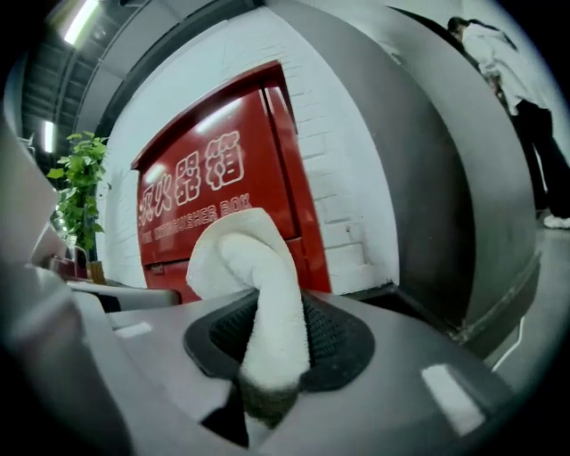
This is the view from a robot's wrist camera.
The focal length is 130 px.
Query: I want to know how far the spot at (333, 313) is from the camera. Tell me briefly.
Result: The depth of the spot at (333, 313) is 63 mm.
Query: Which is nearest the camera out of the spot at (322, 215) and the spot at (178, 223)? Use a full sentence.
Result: Between the spot at (322, 215) and the spot at (178, 223), the one that comes first in depth is the spot at (178, 223).
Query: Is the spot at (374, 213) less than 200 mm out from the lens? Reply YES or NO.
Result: NO
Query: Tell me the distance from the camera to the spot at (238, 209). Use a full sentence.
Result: The spot at (238, 209) lies at roughly 134 mm from the camera.
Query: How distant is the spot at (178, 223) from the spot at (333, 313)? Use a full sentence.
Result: The estimated distance from the spot at (178, 223) to the spot at (333, 313) is 196 mm.
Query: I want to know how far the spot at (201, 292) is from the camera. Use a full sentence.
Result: From where the picture was taken, the spot at (201, 292) is about 118 mm away.
